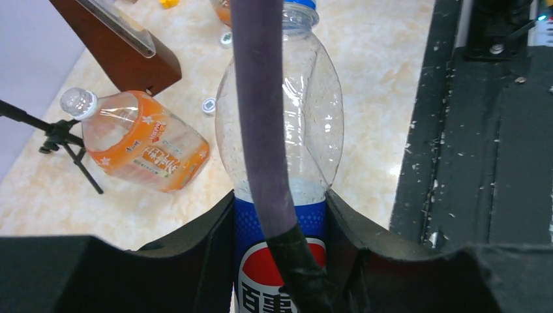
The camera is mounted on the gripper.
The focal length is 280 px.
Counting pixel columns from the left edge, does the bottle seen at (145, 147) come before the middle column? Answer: Yes
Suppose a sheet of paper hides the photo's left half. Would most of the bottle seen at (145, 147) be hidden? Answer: Yes
